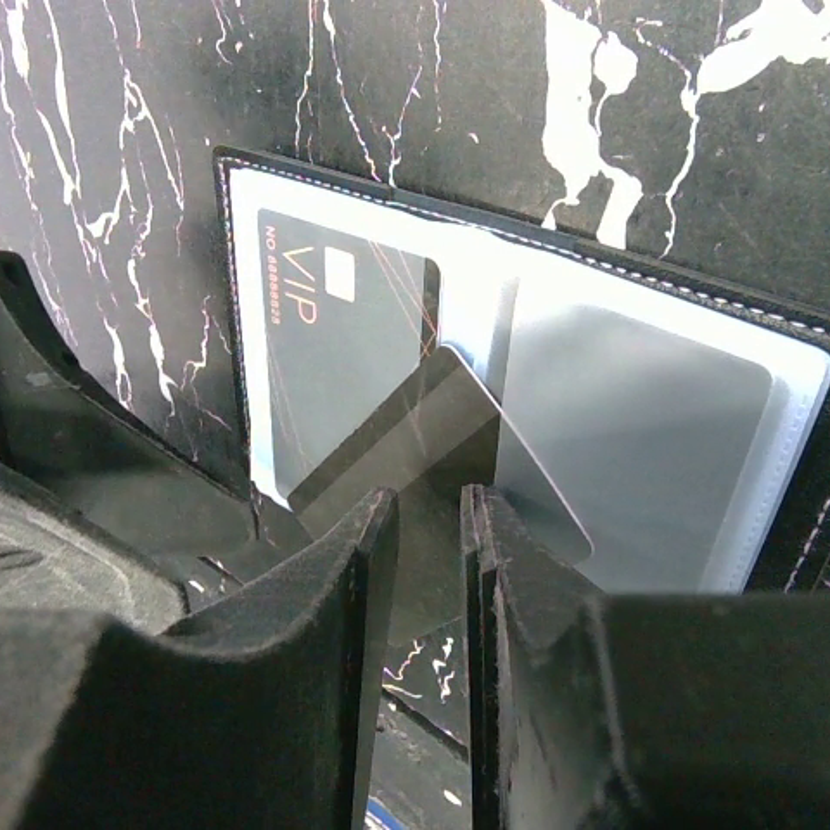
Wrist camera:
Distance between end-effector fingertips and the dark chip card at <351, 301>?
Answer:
4.7 centimeters
